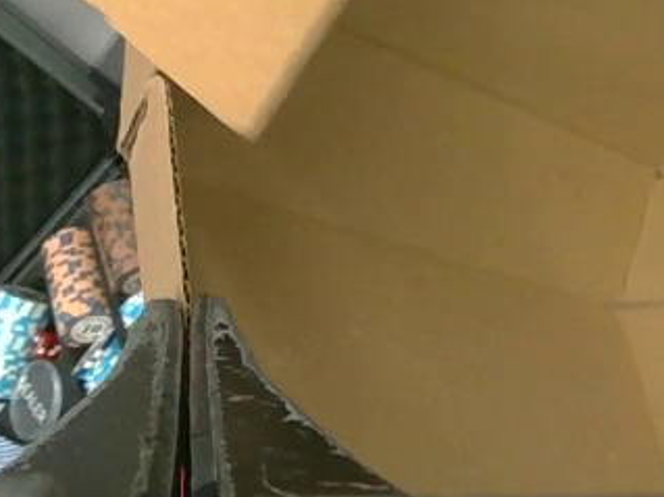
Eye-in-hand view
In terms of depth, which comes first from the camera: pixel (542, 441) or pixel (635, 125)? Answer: pixel (542, 441)
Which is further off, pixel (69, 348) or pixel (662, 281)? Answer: pixel (69, 348)
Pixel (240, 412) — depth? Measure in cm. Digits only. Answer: 9.3
